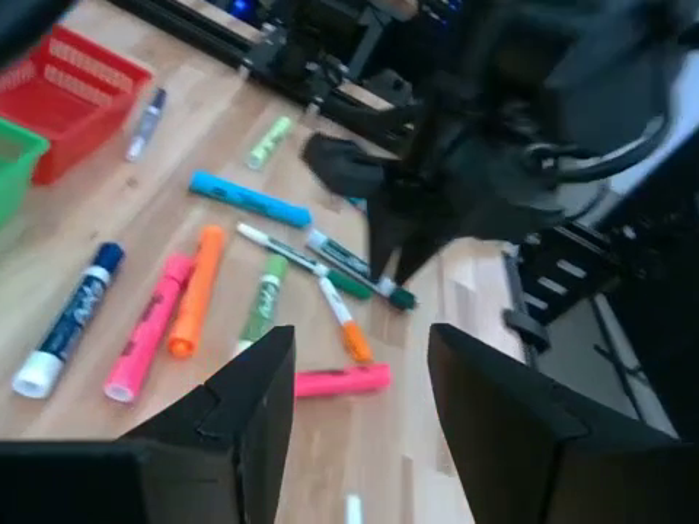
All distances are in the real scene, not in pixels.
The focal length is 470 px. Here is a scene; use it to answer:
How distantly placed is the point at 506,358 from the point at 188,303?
0.276 m

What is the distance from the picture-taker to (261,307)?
34.9 cm

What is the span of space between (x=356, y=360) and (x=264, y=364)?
0.308 meters

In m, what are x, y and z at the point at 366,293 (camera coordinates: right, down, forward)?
(0.015, 0.029, 0.438)

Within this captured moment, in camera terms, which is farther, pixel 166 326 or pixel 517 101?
pixel 166 326

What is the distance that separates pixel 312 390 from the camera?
328 millimetres

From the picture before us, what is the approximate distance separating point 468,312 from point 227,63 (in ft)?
1.514

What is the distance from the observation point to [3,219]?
1.014 ft

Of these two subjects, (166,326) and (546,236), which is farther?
(546,236)

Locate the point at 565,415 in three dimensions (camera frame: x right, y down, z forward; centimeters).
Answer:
(3.0, 2.1, 6.6)

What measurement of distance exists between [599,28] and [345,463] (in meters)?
0.279

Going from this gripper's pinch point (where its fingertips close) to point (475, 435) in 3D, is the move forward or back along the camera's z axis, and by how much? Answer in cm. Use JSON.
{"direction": "back", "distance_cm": 2.6}

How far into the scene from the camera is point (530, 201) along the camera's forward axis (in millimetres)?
267

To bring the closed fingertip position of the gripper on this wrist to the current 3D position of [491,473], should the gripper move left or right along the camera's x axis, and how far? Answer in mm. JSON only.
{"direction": "right", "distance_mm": 20}

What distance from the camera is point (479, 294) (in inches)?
21.55

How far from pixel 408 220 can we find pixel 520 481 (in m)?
0.248

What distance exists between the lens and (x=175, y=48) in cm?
60.8

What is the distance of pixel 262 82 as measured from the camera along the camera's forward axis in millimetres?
645

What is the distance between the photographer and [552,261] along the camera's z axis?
2.532 ft

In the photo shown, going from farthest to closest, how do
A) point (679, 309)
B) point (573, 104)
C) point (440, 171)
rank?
point (679, 309)
point (440, 171)
point (573, 104)

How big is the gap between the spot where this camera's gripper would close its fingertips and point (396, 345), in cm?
31.7

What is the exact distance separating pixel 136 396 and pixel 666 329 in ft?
8.527

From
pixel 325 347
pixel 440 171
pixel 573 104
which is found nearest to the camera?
pixel 573 104

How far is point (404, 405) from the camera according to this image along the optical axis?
37.5cm

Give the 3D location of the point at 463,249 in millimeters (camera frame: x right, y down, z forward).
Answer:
(142, -15, 601)

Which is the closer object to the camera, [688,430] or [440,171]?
[440,171]

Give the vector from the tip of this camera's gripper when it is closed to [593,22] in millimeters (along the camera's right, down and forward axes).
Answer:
(96, -119, 89)
